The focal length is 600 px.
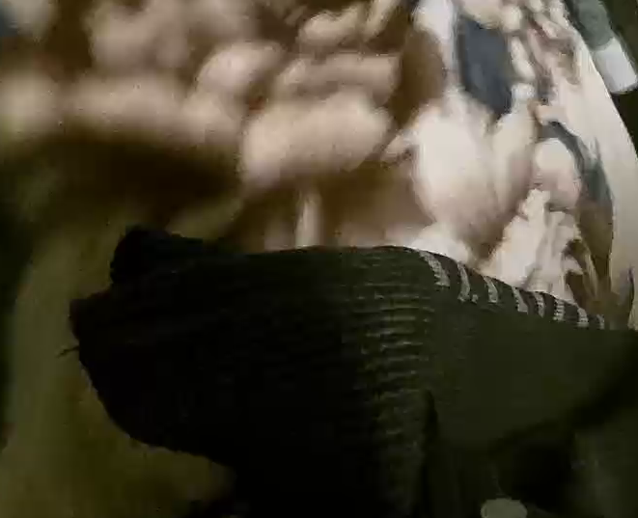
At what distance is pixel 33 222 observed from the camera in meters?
0.124

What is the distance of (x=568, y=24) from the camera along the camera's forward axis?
32.1 cm

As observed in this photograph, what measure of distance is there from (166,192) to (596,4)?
31.3 centimetres

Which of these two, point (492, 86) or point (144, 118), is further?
point (492, 86)

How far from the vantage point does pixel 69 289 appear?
129mm

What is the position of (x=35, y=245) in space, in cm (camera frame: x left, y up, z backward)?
(6.4, 0.3, -12.4)

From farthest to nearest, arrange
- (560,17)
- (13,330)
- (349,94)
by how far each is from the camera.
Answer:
1. (560,17)
2. (349,94)
3. (13,330)

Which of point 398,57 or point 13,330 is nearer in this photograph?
point 13,330

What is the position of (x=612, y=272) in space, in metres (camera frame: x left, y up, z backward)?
(-0.176, -0.009, -0.326)

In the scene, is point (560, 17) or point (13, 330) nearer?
point (13, 330)

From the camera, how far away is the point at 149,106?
0.145 meters

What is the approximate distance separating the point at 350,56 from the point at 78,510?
161mm

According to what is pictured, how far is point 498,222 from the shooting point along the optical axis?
24.7 centimetres

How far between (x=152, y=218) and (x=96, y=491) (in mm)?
69

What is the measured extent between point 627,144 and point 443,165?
225mm

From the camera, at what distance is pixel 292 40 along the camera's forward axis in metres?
0.178

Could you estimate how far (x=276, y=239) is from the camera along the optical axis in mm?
169

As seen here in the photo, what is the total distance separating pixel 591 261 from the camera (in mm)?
307

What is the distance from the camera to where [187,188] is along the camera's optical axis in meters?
0.152

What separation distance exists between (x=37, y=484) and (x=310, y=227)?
106mm

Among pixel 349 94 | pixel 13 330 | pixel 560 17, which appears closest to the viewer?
pixel 13 330

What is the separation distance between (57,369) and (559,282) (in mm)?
238

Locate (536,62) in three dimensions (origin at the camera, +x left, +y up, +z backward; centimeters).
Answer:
(-11.3, 10.3, -28.5)
